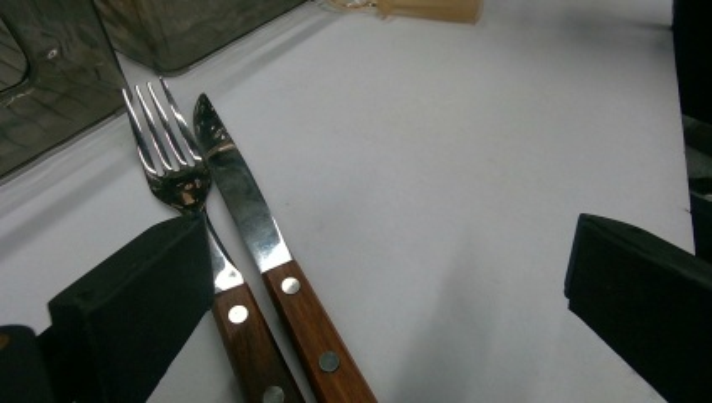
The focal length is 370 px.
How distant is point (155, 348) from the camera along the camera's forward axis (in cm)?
6.2

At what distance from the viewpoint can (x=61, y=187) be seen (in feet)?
0.477

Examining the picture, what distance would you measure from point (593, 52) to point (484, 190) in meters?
0.198

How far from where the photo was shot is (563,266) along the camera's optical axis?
0.152 m

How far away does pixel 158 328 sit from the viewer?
0.063 m

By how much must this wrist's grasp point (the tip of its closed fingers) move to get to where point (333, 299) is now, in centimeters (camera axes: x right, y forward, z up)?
(-1.8, 1.7, -2.8)

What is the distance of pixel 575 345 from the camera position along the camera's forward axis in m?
0.131

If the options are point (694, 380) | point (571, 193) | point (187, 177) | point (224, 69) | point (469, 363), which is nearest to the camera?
point (694, 380)

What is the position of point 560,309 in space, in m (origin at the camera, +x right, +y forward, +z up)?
(0.078, 0.139, -0.042)

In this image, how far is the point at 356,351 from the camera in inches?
4.72

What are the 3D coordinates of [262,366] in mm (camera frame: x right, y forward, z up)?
(-27, 104, -47)

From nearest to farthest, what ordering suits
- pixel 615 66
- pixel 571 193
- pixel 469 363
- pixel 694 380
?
pixel 694 380
pixel 469 363
pixel 571 193
pixel 615 66

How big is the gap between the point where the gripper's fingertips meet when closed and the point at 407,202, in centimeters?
5.2

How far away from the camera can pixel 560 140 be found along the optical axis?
0.675ft

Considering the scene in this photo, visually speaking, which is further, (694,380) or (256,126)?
(256,126)

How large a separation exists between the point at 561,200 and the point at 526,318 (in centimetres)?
7.0

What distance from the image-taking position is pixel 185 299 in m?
0.071

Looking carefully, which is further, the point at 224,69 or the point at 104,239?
the point at 224,69

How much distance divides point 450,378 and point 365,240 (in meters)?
0.058

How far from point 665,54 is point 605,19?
0.201ft

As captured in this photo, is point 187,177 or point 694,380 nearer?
point 694,380

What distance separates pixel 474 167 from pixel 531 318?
7.7 centimetres

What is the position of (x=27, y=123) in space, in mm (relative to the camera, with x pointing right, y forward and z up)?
(-129, 142, 31)

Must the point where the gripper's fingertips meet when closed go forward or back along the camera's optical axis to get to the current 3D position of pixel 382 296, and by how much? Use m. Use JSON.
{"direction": "forward", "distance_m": 0.020}

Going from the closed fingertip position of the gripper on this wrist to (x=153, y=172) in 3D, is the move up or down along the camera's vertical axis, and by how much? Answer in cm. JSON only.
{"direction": "up", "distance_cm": 2.0}

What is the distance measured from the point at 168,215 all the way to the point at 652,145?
262mm

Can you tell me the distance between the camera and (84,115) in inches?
6.31
